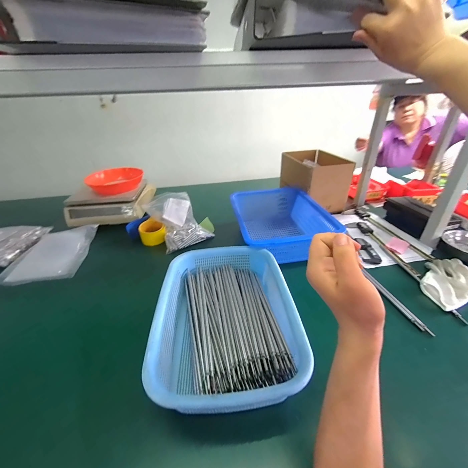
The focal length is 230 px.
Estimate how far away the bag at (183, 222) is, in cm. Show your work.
Opposite edges: (165, 192), (191, 245)
True size ≈ 21.0 cm
Size in pixels = √((191 − 165)² + (245 − 192)²) = 59 px
Distance = focal length × true size ÷ size in pixels = 230 × 21.0 ÷ 59 = 81.9 cm
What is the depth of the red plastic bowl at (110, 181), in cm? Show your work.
Opposite edges: (84, 182), (143, 175)
True size ≈ 24.2 cm
Size in pixels = √((143 − 84)² + (182 − 175)²) = 59 px
Distance = focal length × true size ÷ size in pixels = 230 × 24.2 ÷ 59 = 94.3 cm
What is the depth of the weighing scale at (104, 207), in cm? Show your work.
Opposite edges: (63, 209), (151, 199)
True size ≈ 37.1 cm
Size in pixels = √((151 − 63)² + (209 − 199)²) = 89 px
Distance = focal length × true size ÷ size in pixels = 230 × 37.1 ÷ 89 = 95.9 cm
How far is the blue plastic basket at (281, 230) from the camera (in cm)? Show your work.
Opposite edges: (239, 226), (344, 226)
True size ≈ 33.7 cm
Size in pixels = 344 − 239 = 105 px
Distance = focal length × true size ÷ size in pixels = 230 × 33.7 ÷ 105 = 73.8 cm
